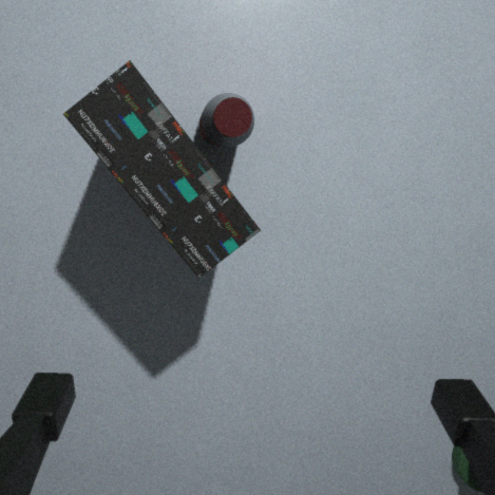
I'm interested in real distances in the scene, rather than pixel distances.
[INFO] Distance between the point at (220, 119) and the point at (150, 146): 8 cm
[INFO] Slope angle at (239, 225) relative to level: 0 deg
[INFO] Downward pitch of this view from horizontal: 76 deg
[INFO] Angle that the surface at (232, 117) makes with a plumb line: 90 deg
